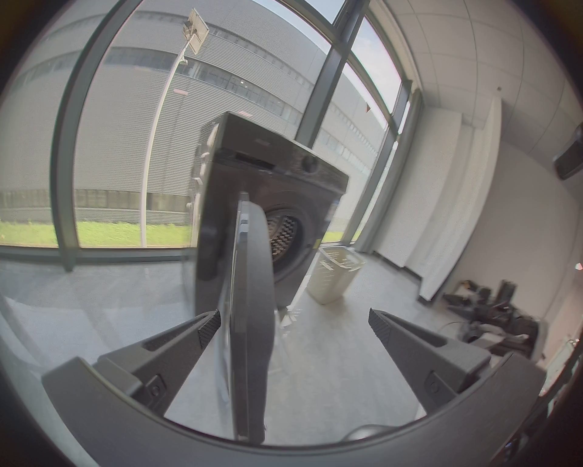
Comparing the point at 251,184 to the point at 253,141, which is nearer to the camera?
the point at 253,141

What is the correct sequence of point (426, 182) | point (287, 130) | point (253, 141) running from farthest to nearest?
point (426, 182)
point (287, 130)
point (253, 141)

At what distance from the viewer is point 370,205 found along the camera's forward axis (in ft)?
7.205

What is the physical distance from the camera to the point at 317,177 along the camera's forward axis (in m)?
0.529

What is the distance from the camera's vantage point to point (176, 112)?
58.9cm

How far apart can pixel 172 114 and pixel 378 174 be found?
93.01 inches

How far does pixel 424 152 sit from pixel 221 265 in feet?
9.674

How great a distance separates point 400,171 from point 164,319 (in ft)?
9.991

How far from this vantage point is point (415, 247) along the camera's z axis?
2208mm

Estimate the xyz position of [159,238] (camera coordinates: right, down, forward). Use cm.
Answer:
(-84.9, 3.3, 84.3)

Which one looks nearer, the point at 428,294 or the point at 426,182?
the point at 428,294

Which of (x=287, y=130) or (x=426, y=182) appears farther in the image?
(x=426, y=182)

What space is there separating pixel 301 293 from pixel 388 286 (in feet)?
4.056

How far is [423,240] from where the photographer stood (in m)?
2.112

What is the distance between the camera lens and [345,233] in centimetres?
230.9

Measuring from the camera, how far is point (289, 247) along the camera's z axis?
29.04 inches

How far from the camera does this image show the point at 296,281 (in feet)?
2.698

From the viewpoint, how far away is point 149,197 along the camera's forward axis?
70.7 cm

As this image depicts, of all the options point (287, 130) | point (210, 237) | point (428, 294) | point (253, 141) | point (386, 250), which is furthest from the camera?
point (386, 250)

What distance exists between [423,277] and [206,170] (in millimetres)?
3105

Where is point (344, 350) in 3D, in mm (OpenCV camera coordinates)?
(305, 664, 743)

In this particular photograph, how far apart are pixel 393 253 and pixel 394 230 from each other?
0.390 metres

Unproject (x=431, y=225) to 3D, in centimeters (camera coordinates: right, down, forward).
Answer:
(224.8, -12.8, 201.2)
